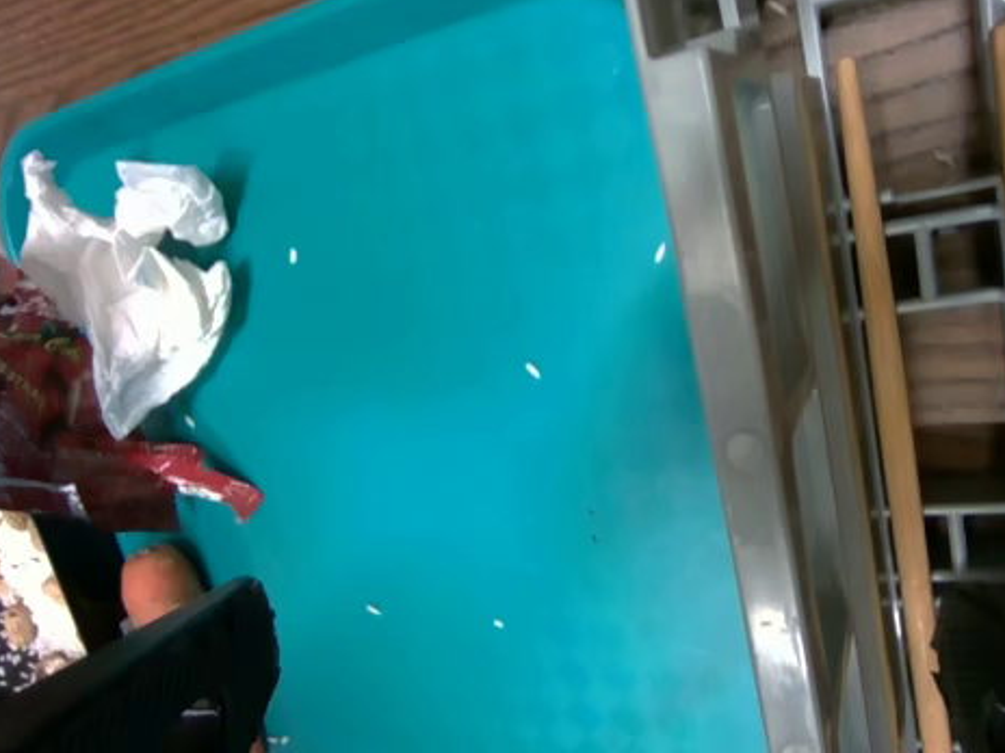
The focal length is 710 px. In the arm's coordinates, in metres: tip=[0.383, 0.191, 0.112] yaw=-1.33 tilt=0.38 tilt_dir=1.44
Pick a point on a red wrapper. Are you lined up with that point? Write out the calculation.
Red wrapper: at (9, 399)
Spot straight below the gripper: (752, 373)
Error right in the picture: about -0.241 m
Error up in the picture: about -0.021 m
Picture right, in the arm's axes = (cos(yaw), sin(yaw)) = (cos(-1.33), sin(-1.33)) = (0.238, -0.971)
Picture up, in the arm's axes = (-sin(yaw), cos(yaw)) = (0.971, 0.238)
Move = error right * picture right + error up * picture up = -0.241 * (0.238, -0.971) + (-0.021) * (0.971, 0.238) = (-0.078, 0.229) m
Target = tip + move = (0.383, 0.191) + (-0.078, 0.229) = (0.305, 0.420) m
Length of the move = sqrt((-0.078)^2 + 0.229^2) = 0.242 m
Lined up (within 0.02 m)? 0.242 >= 0.02, so no
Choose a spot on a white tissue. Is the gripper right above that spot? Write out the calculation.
White tissue: at (139, 297)
Spot straight below the gripper: (752, 373)
Error right in the picture: about -0.207 m
Error up in the picture: about 0.011 m
Picture right, in the arm's axes = (cos(yaw), sin(yaw)) = (cos(-1.33), sin(-1.33)) = (0.238, -0.971)
Picture up, in the arm's axes = (-sin(yaw), cos(yaw)) = (0.971, 0.238)
Move = error right * picture right + error up * picture up = -0.207 * (0.238, -0.971) + 0.011 * (0.971, 0.238) = (-0.039, 0.204) m
Target = tip + move = (0.383, 0.191) + (-0.039, 0.204) = (0.344, 0.395) m
Length of the move = sqrt((-0.039)^2 + 0.204^2) = 0.208 m
Lined up (within 0.02 m)? 0.208 >= 0.02, so no
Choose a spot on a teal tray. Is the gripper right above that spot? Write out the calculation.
Teal tray: at (412, 133)
Spot straight below the gripper: (752, 373)
Error right in the picture: about -0.109 m
Error up in the picture: about 0.065 m
Picture right, in the arm's axes = (cos(yaw), sin(yaw)) = (cos(-1.33), sin(-1.33)) = (0.238, -0.971)
Picture up, in the arm's axes = (-sin(yaw), cos(yaw)) = (0.971, 0.238)
Move = error right * picture right + error up * picture up = -0.109 * (0.238, -0.971) + 0.065 * (0.971, 0.238) = (0.037, 0.121) m
Target = tip + move = (0.383, 0.191) + (0.037, 0.121) = (0.420, 0.312) m
Length of the move = sqrt(0.037^2 + 0.121^2) = 0.127 m
Lined up (within 0.02 m)? 0.127 >= 0.02, so no
